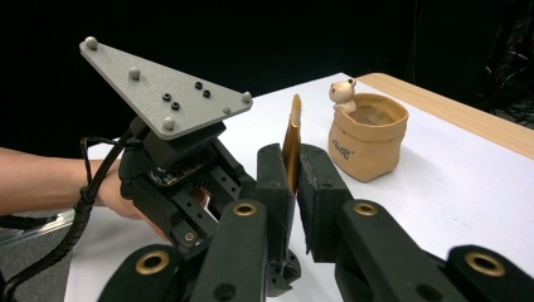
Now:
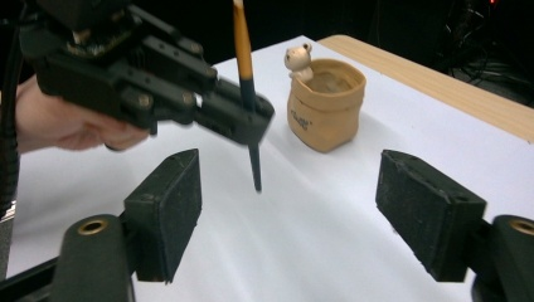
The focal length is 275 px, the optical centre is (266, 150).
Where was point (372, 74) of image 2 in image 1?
[411, 110]
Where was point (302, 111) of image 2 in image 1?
[345, 140]
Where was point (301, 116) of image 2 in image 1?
[343, 145]
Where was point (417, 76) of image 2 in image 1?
[458, 113]
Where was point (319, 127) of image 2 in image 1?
[360, 157]
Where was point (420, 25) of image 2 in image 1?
[457, 66]
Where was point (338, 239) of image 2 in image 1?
hidden
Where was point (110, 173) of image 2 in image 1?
hidden
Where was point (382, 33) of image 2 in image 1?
[417, 72]
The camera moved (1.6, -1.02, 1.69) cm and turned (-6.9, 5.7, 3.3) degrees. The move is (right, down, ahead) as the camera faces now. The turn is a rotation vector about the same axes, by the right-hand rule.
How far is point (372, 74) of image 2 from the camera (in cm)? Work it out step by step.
In image 1: (411, 110)
Lens distortion: small
With the camera's turn undone = (411, 110) rotated by (6.9, -5.7, -3.3) degrees = (378, 71)
Shift in x = 378 − 372 = 6 px, too small to triangulate
Depth by eye ≈ 41.9 cm
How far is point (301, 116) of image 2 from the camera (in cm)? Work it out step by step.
In image 1: (343, 145)
Lens distortion: small
With the camera's turn undone = (343, 145) rotated by (6.9, -5.7, -3.3) degrees = (313, 109)
Shift in x = 313 − 301 = 12 px
Pixels from centre = 313 − 266 = 47 px
Depth = (focal length × move right − pixels from centre × move ahead) / shift = (275 × 1.6 − 47 × 1.69) / 12 = (440 − 79.43) / 12 = 360.57 / 12 = 30.0 cm
